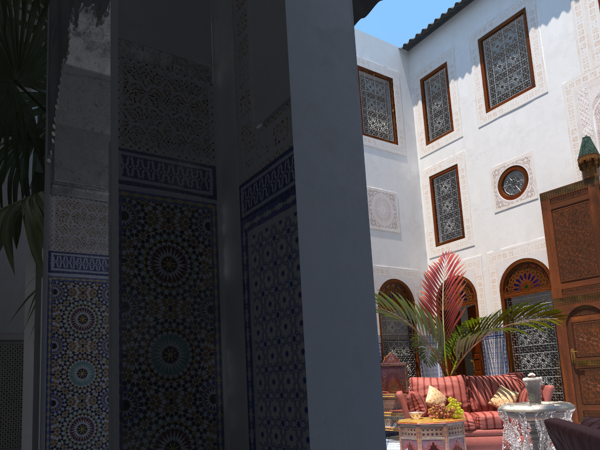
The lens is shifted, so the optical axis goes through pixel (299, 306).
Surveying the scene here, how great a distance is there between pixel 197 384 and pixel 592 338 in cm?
482

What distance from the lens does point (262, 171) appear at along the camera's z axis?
1203mm

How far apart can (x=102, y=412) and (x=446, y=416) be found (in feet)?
9.69

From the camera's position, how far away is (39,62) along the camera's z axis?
3.09m

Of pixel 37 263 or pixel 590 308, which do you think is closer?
pixel 37 263

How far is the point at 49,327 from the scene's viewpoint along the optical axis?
6.94 ft

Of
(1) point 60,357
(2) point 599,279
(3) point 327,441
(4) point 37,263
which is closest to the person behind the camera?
(3) point 327,441

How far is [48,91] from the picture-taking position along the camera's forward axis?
222 centimetres

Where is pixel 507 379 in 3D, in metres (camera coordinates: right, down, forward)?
(1.99, 0.70, 4.92)

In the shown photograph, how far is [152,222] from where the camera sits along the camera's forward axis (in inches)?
51.2

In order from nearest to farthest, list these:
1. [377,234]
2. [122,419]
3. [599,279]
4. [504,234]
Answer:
[122,419], [599,279], [504,234], [377,234]

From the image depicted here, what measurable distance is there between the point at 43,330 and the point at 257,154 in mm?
1384

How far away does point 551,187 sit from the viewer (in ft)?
18.0

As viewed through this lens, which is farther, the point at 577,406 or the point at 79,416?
the point at 577,406

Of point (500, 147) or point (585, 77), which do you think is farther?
point (500, 147)

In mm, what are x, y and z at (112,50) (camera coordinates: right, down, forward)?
(-469, -639, 1282)

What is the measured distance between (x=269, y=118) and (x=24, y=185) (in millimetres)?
3348

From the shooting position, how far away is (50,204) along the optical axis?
2196mm

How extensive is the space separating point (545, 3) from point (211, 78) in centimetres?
572

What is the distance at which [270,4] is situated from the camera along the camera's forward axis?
1.19 meters

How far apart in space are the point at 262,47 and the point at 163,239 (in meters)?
0.52

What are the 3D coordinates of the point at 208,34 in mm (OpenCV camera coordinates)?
(-264, -783, 1479)

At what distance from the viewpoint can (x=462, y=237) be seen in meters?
6.42
